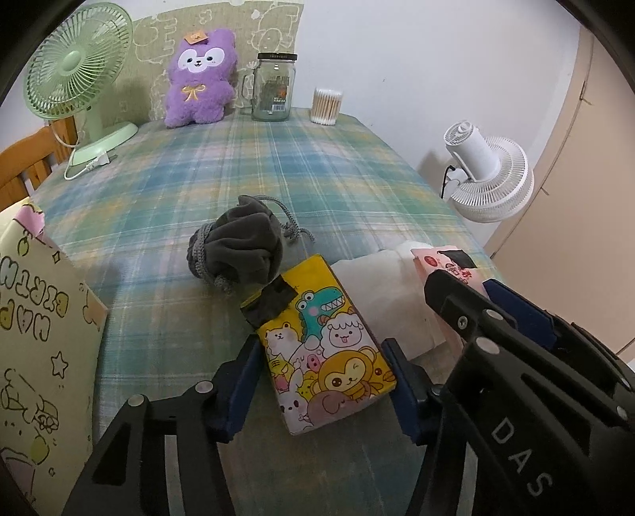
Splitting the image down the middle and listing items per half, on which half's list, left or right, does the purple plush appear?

left

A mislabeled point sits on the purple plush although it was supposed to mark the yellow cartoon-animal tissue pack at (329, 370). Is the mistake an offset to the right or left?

left

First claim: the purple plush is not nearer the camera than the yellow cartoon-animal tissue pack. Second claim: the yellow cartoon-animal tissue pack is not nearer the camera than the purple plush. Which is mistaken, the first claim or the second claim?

the second claim

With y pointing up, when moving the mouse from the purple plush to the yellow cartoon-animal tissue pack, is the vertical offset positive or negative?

negative

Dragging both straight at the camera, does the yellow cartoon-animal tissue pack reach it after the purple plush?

no

